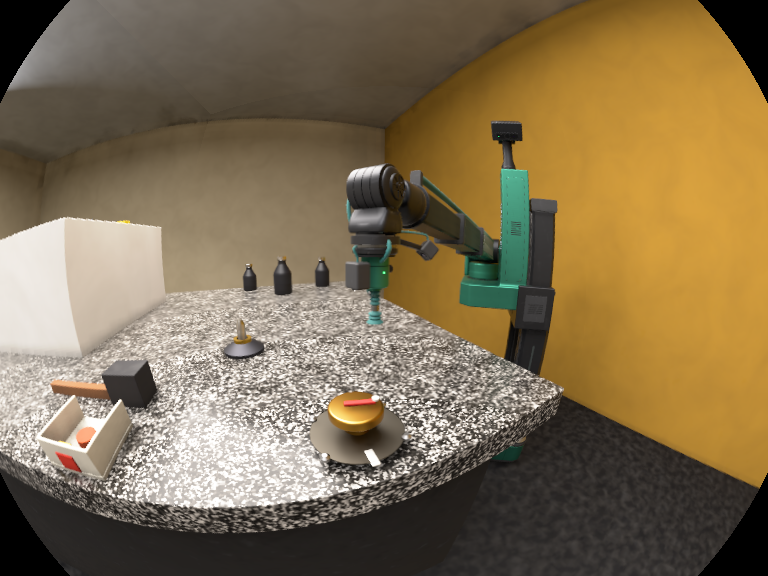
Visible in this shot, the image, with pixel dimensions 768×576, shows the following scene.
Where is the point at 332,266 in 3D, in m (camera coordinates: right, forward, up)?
(-0.847, 4.158, 0.354)

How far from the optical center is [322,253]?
4054mm

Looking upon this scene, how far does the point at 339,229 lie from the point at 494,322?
286.4 cm

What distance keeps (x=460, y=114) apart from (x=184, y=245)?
420.8 centimetres

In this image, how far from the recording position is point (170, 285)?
3.08m

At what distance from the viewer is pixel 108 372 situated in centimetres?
22.5

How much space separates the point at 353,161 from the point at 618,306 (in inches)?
162.95

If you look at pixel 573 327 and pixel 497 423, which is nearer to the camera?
pixel 497 423

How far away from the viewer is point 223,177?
10.420 feet

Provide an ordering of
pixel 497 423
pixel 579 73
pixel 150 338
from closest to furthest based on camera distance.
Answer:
pixel 497 423
pixel 150 338
pixel 579 73

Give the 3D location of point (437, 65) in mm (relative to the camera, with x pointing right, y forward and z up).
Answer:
(609, 2106, 2533)

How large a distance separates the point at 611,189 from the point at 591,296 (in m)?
0.73

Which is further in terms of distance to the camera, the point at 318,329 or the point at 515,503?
the point at 515,503

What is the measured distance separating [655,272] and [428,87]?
126.94 inches

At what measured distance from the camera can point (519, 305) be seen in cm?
88.8

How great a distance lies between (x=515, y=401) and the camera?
0.35 metres

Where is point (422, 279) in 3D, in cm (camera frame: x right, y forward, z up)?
(51.1, 338.5, 11.3)

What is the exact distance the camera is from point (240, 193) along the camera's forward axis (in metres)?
3.35

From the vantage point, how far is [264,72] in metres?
2.03

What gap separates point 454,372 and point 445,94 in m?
3.28

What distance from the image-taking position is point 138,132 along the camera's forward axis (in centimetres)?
228.3

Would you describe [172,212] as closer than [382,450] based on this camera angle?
No

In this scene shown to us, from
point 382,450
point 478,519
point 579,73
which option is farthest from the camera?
point 579,73
